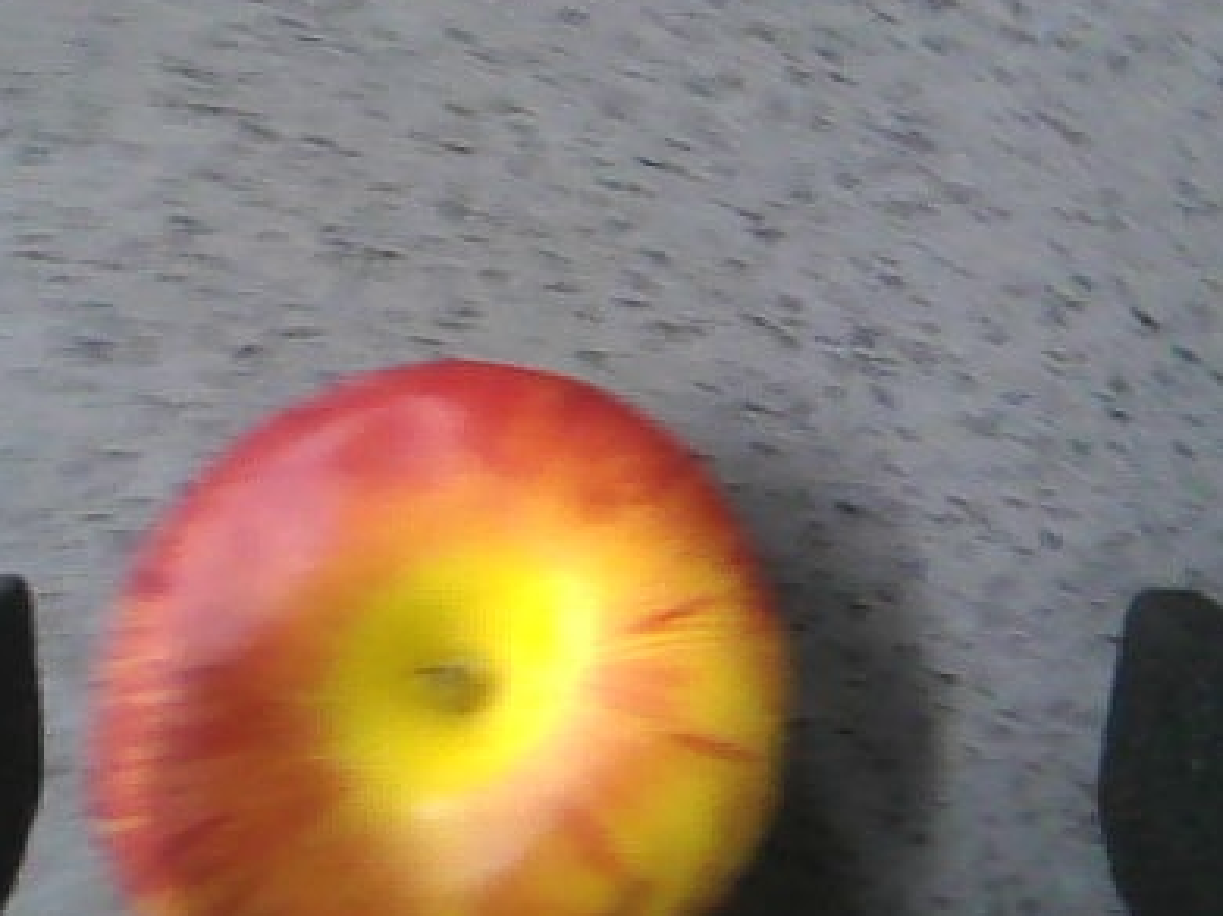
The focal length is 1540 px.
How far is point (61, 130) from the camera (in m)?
0.228
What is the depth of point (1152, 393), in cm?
22.7
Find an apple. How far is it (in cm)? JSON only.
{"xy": [440, 735], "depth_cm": 15.0}
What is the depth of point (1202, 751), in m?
0.099
